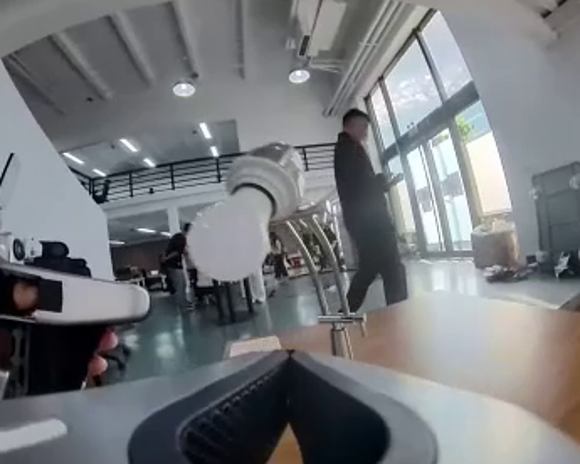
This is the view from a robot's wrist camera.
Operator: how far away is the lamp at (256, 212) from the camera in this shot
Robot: Estimated at 159 millimeters.
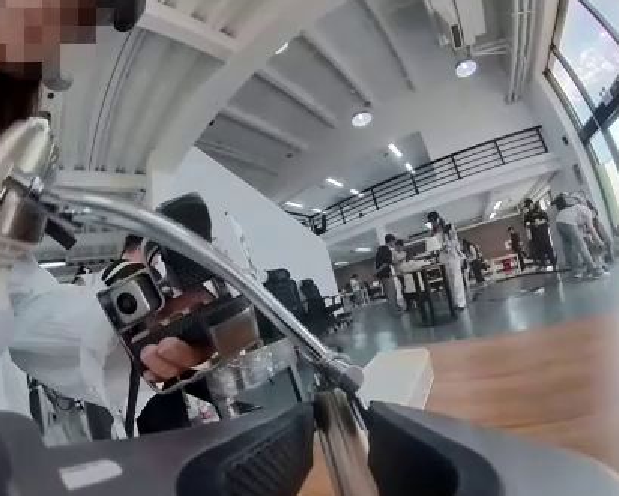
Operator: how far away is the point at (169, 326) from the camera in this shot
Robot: Estimated at 182 millimeters.
